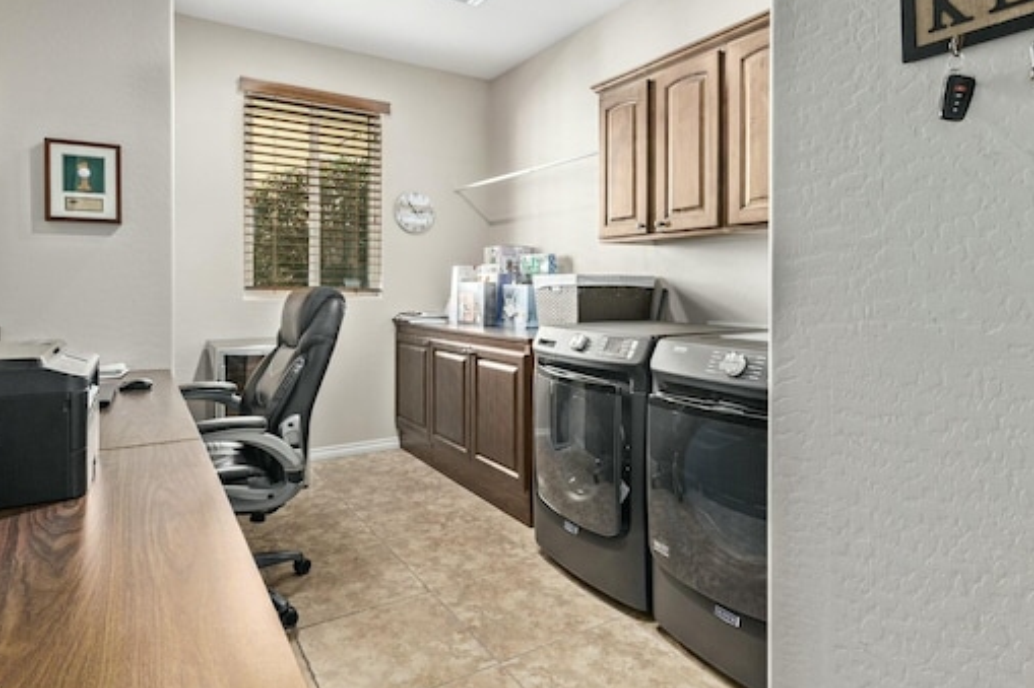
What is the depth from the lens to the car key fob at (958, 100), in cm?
89.2
